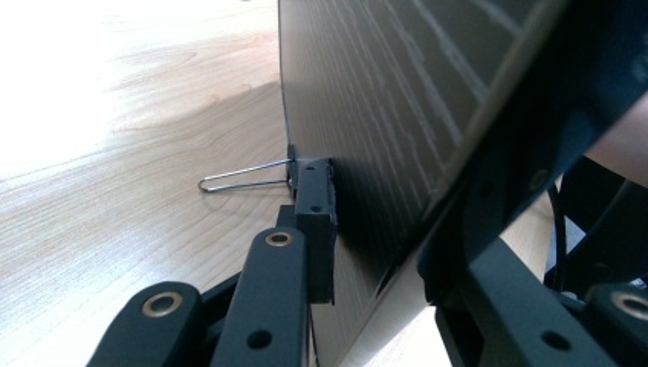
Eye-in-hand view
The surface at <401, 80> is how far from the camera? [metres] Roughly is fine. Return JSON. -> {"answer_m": 0.06}
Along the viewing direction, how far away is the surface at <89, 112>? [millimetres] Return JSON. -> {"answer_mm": 249}
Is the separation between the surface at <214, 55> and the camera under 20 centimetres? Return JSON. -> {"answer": false}
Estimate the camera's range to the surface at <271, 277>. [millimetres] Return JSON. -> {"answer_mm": 64}
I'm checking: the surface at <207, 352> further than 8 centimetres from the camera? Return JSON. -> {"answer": false}
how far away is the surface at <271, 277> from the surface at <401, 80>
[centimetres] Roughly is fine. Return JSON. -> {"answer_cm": 4}
